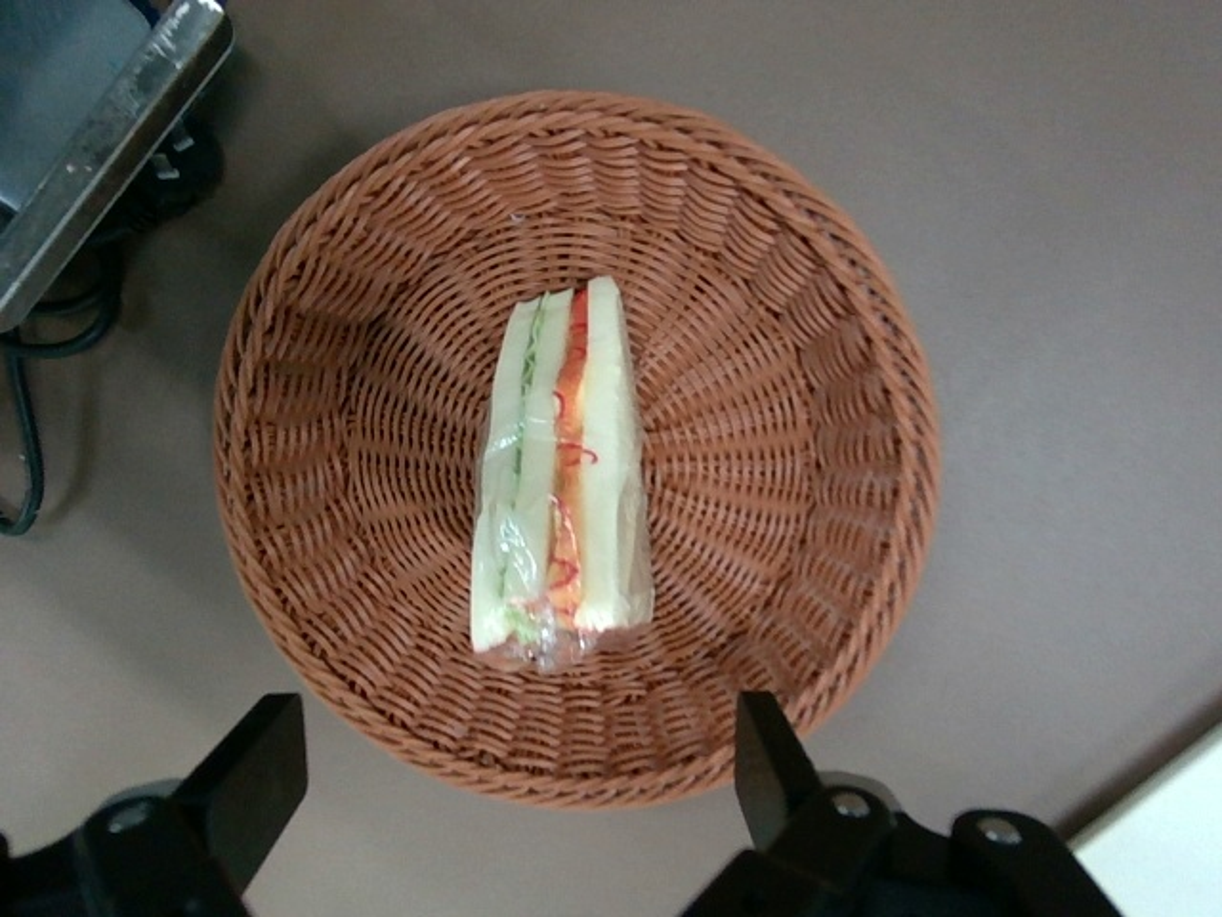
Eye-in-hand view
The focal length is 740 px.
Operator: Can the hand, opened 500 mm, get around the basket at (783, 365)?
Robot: Yes.
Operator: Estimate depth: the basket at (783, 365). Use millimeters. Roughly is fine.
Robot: 319 mm.
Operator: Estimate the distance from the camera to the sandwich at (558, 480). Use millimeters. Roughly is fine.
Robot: 249 mm.
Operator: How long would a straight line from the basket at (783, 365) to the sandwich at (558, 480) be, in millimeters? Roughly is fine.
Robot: 125 mm.
